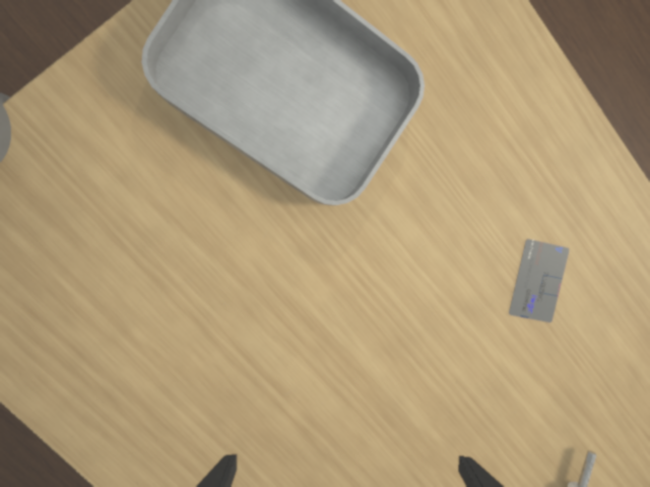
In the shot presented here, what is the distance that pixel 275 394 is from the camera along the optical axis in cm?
42.2

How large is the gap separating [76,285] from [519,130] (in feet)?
1.542

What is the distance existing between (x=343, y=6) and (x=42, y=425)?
481 millimetres

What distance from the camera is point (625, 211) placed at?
463mm

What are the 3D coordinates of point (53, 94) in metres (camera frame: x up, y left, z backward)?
(0.134, 0.244, -0.370)

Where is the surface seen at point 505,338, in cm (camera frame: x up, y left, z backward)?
(-10.5, -19.9, -45.5)

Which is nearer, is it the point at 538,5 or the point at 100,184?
the point at 100,184

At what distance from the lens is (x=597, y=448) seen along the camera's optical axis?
484 mm

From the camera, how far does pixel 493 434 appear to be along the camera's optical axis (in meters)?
0.462

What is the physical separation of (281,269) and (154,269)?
0.121 metres

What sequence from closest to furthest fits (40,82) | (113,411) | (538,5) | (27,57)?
(40,82)
(113,411)
(27,57)
(538,5)

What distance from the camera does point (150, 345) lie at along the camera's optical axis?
40.0cm

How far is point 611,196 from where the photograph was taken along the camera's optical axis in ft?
1.507

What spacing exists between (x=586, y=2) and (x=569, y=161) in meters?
1.102

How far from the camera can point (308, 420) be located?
0.430 m

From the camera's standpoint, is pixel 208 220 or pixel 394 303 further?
pixel 394 303

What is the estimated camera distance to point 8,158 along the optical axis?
36.9cm
